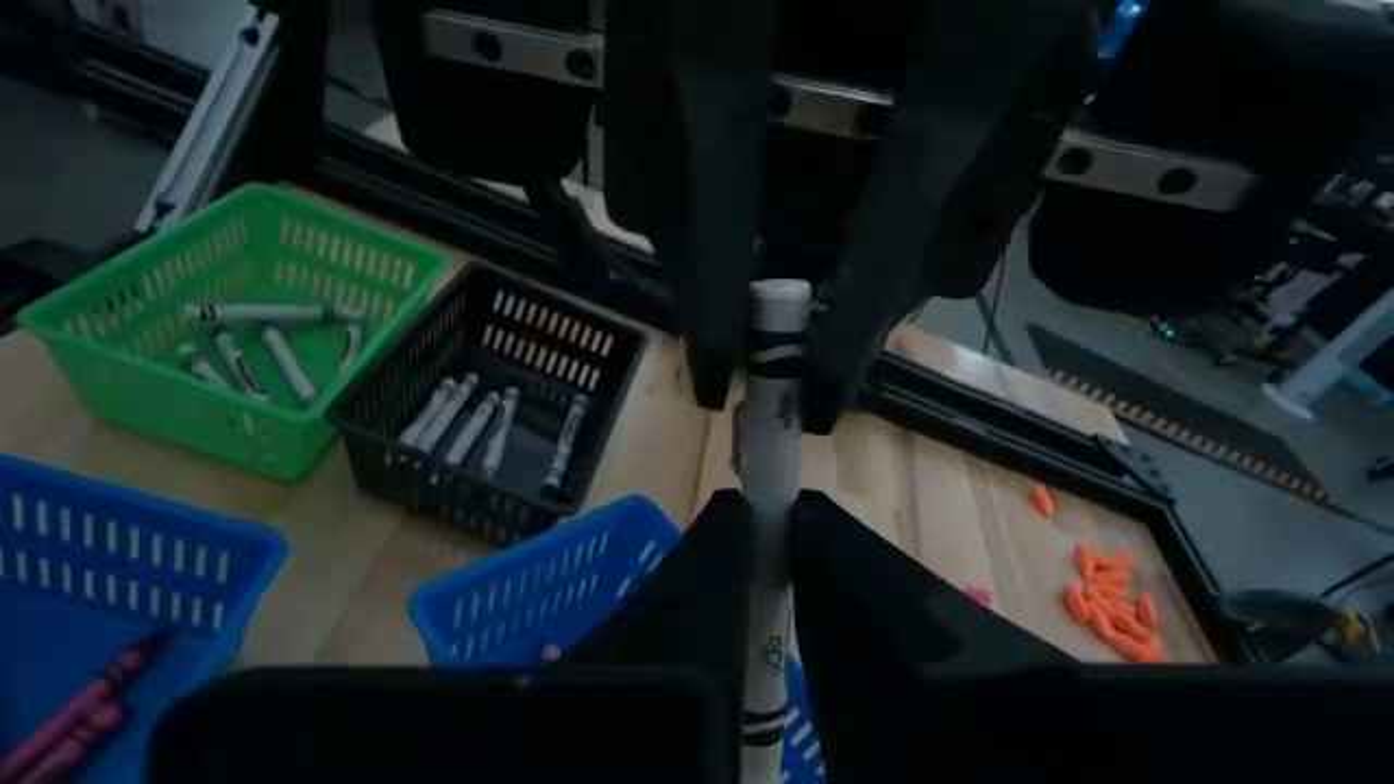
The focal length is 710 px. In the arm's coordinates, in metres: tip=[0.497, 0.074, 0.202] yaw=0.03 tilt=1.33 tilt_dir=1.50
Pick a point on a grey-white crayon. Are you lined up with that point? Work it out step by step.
Grey-white crayon: at (767, 414)
Going straight down, the gripper lands at: (772, 516)
Offset right in the picture ≈ -0.009 m
Offset up in the picture ≈ -0.002 m
Picture right, in the arm's axes = (cos(yaw), sin(yaw)) = (cos(0.03), sin(0.03)) = (1.000, 0.030)
Picture up, in the arm's axes = (-sin(yaw), cos(yaw)) = (-0.030, 1.000)
Move = offset right * picture right + offset up * picture up = -0.009 * (1.000, 0.030) + (-0.002) * (-0.030, 1.000) = (-0.009, -0.002) m
New position = tip + move = (0.497, 0.074) + (-0.009, -0.002) = (0.488, 0.072) m
Distance to move = sqrt((-0.009)^2 + (-0.002)^2) = 0.009 m
Lined up (within 0.02 m)? 0.009 < 0.02, so yes
